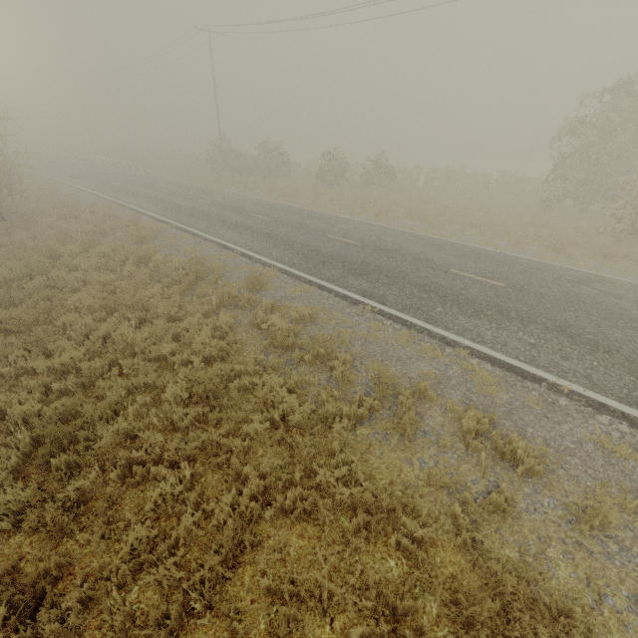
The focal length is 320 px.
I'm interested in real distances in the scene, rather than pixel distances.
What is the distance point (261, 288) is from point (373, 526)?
770 centimetres

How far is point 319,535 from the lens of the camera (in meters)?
4.34

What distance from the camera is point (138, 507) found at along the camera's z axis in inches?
183

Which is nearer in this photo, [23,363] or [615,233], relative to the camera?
[23,363]

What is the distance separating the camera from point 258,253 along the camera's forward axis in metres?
12.8

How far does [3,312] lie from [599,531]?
1303 cm

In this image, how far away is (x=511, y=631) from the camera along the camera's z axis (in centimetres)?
336

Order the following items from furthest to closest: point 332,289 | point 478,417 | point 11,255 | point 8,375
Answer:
point 11,255, point 332,289, point 8,375, point 478,417

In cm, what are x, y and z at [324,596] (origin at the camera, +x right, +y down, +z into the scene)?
(6, 296, 340)

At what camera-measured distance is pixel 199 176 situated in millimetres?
31516

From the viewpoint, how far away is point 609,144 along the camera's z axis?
15438 mm

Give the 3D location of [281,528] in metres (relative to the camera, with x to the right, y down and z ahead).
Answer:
(-0.52, 2.90, 4.40)

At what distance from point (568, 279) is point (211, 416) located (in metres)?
11.5

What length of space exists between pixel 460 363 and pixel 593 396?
2379 millimetres

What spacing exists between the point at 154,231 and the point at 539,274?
52.7 feet

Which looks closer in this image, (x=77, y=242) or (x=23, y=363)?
(x=23, y=363)

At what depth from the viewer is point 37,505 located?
4250mm

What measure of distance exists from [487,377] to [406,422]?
2579 millimetres

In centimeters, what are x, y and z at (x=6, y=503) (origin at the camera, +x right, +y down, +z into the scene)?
(-433, 256, 442)

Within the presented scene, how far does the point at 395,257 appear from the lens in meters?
12.0

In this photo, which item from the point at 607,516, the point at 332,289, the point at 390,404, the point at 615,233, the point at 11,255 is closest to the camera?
the point at 607,516

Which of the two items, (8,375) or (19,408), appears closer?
(19,408)

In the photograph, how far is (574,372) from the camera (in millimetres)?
6613
